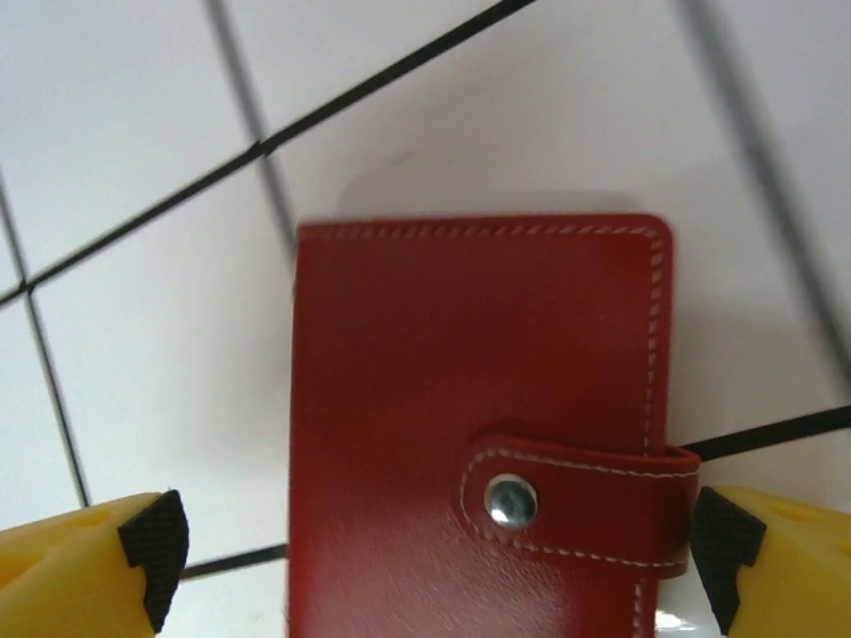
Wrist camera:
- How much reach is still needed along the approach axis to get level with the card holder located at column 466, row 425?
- About 1.4 centimeters.
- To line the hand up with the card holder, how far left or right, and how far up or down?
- 0.6 centimeters to the right and 0.9 centimeters up.
